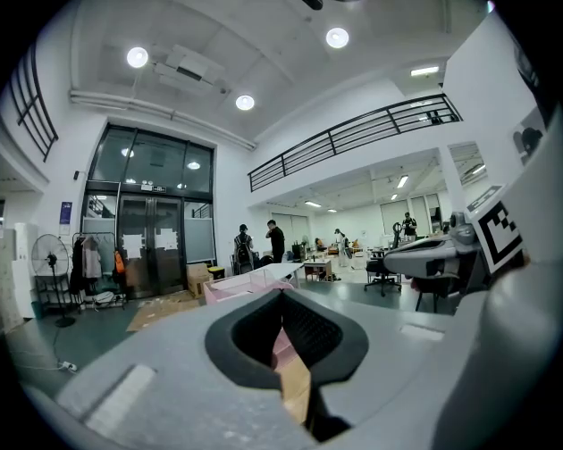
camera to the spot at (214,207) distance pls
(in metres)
3.69 metres
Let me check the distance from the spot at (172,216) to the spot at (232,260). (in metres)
1.96 metres
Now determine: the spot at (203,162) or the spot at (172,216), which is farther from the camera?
the spot at (203,162)
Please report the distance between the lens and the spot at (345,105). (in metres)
2.64 metres
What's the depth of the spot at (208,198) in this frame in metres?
3.67 metres
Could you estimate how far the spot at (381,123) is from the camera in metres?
2.13 metres
